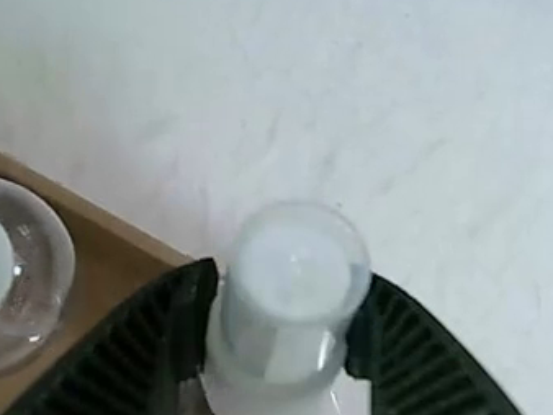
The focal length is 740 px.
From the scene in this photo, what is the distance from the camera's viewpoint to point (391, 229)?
253 millimetres

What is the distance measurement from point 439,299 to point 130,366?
160 millimetres

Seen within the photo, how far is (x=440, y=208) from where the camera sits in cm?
25.8

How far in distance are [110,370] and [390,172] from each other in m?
0.164

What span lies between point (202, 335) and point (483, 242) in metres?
0.152

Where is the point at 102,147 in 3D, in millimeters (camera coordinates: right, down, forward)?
(-56, -19, 238)

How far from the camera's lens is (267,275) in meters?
0.118

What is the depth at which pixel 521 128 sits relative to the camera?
0.888 feet

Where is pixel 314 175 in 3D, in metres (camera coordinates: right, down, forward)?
(0.013, -0.011, 0.251)

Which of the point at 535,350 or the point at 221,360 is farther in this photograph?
the point at 535,350

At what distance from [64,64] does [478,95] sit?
0.478 ft

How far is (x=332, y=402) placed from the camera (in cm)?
23.7

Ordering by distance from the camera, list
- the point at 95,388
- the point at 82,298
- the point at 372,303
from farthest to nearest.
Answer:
1. the point at 82,298
2. the point at 372,303
3. the point at 95,388

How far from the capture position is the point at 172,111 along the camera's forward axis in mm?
246

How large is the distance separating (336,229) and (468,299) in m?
0.143

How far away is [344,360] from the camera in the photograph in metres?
0.132

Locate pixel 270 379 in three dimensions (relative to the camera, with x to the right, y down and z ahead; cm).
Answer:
(-0.1, 3.0, 12.8)

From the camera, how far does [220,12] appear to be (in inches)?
10.07

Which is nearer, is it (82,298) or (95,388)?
(95,388)

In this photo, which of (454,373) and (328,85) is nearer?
(454,373)

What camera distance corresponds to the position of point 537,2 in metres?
0.283

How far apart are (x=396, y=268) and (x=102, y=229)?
0.328 ft

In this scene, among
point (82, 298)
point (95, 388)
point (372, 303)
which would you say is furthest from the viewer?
point (82, 298)
